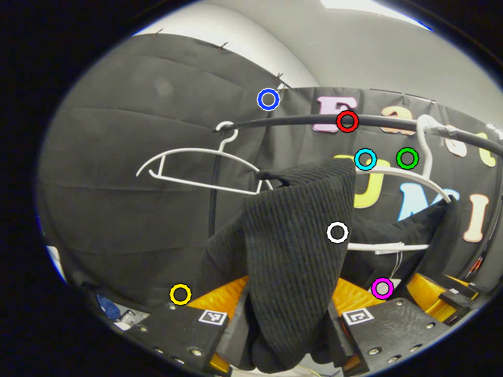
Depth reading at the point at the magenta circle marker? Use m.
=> 0.152 m
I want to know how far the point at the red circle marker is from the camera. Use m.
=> 0.199 m
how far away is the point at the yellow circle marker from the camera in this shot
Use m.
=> 0.829 m
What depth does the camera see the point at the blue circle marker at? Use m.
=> 1.192 m
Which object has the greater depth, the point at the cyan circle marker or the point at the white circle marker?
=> the point at the cyan circle marker
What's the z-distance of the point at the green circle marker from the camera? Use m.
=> 0.623 m
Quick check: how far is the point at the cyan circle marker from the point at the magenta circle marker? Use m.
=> 0.890 m
